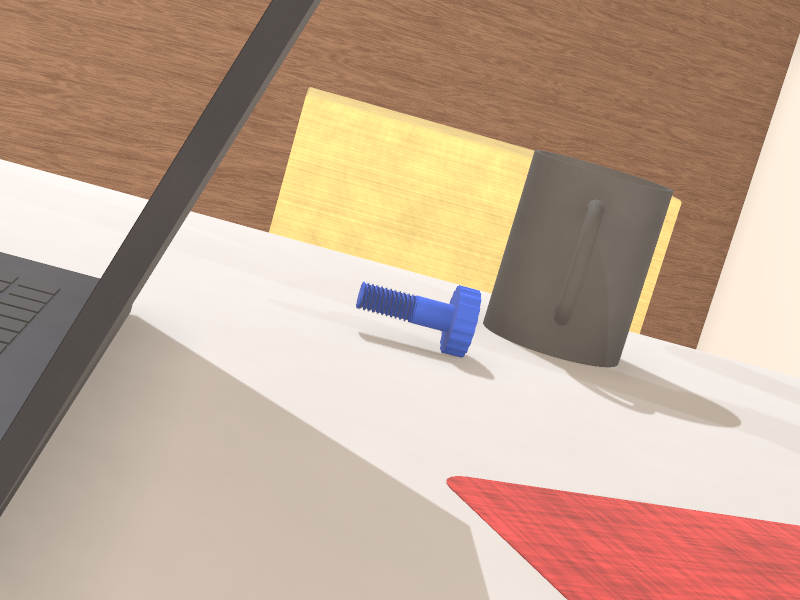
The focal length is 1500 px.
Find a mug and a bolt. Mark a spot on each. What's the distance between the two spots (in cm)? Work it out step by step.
Mug: at (576, 259), depth ≈ 86.0 cm
Bolt: at (429, 313), depth ≈ 81.5 cm
Offset across the image ≈ 9.1 cm
Depth offset = 86.0 - 81.5 = 4.5 cm
Total distance = √(offset across the image² + depth offset²) = √(9.1² + 4.5²) = 10.2 cm
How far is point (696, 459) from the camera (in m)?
0.748
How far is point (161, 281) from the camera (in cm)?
80.0
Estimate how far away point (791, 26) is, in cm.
498.1
